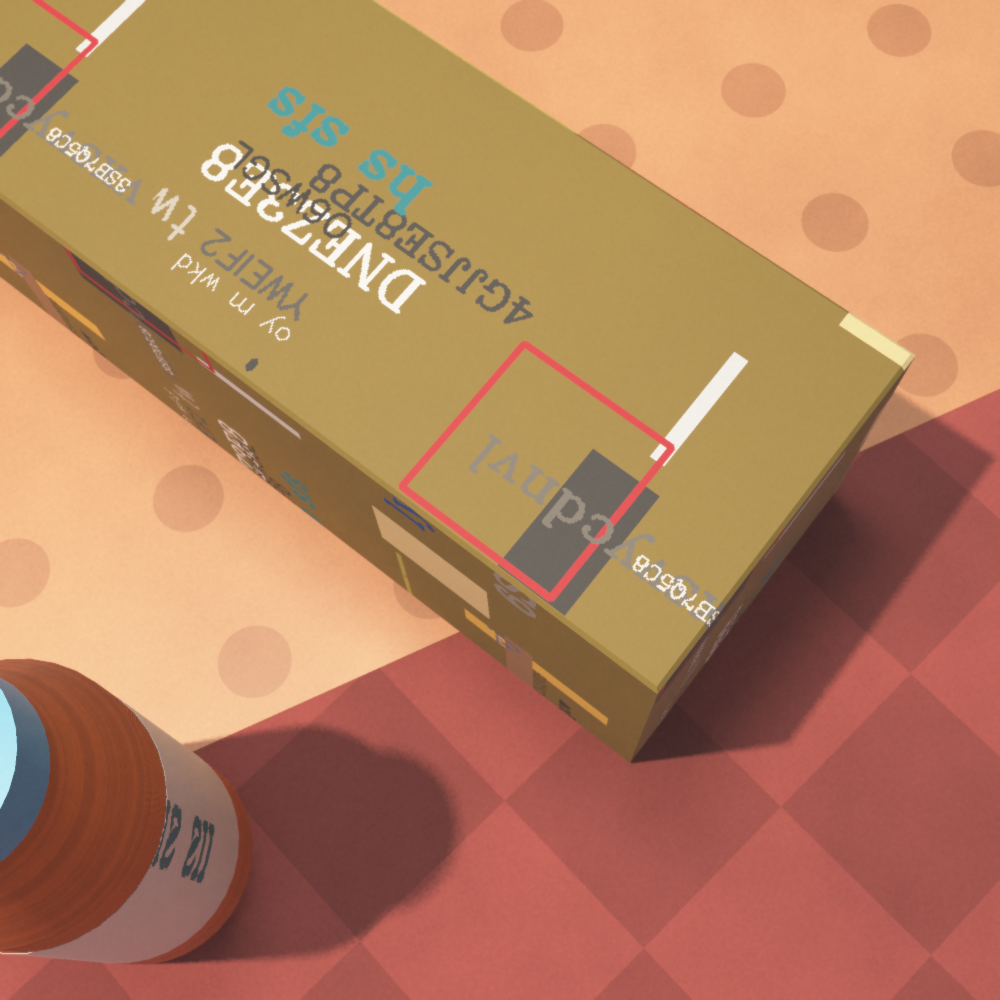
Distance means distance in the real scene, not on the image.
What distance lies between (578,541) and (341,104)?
98 millimetres

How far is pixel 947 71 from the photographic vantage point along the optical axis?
354 millimetres

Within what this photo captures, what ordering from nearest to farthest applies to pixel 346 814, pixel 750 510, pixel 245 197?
pixel 750 510
pixel 245 197
pixel 346 814

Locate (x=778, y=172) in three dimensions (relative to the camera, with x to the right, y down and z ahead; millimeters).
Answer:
(68, -80, 346)

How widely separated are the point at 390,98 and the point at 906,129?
14.5 cm

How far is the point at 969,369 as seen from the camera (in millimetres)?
327

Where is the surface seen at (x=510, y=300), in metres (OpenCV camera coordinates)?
(0.002, -0.036, 0.255)

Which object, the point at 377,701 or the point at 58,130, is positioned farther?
the point at 377,701

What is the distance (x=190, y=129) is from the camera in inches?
10.57

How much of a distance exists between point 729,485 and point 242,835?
0.123m

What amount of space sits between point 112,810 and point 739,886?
0.139 meters

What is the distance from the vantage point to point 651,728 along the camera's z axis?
285mm

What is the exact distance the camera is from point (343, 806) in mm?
298

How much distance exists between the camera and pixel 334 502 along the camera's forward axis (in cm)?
28.5

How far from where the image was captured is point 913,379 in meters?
0.327

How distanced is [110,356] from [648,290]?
136 millimetres

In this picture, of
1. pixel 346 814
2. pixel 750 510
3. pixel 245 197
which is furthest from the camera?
pixel 346 814

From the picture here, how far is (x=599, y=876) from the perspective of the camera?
0.957 ft

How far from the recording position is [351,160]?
26.5 centimetres

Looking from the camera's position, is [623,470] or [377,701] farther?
[377,701]

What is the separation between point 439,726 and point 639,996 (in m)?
0.068

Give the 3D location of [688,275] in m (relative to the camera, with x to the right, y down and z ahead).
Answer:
(0.034, -0.040, 0.256)
